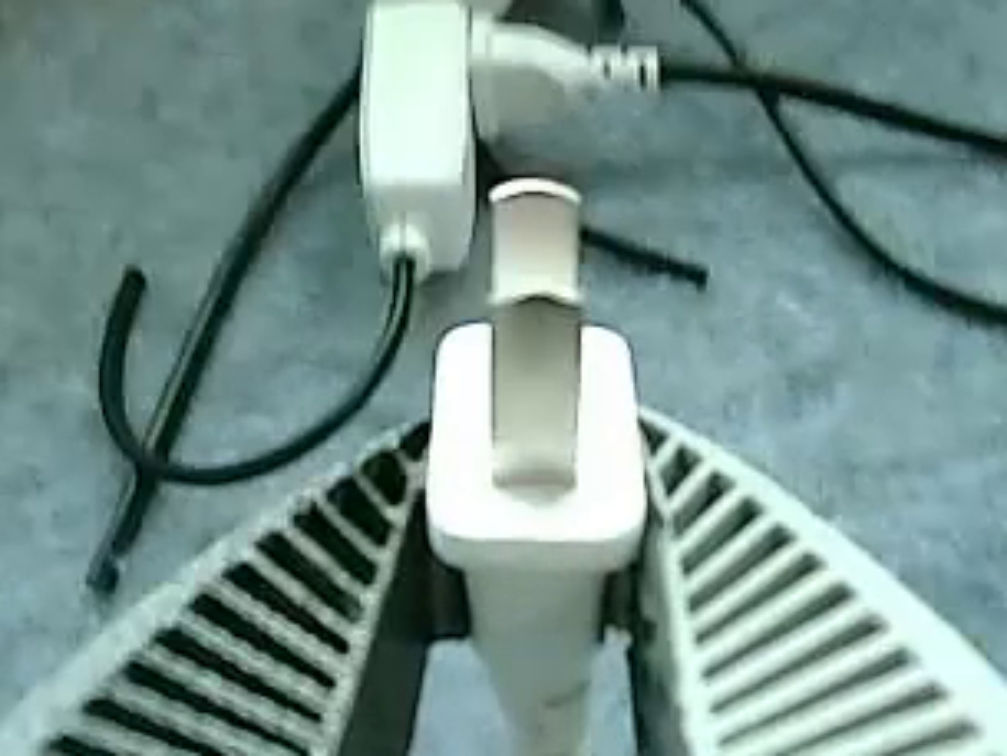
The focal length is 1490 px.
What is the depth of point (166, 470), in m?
0.259
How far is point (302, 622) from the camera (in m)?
0.102
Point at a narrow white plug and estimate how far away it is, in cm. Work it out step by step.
Position in the image: (414, 77)
Edge pixels: (361, 138), (473, 138)
Size in pixels = 473 − 361 = 112 px
True size ≈ 2.1 cm
Depth = focal length × true size / size in pixels = 1490 × 2.1 / 112 = 27.9 cm
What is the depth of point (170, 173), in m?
0.320
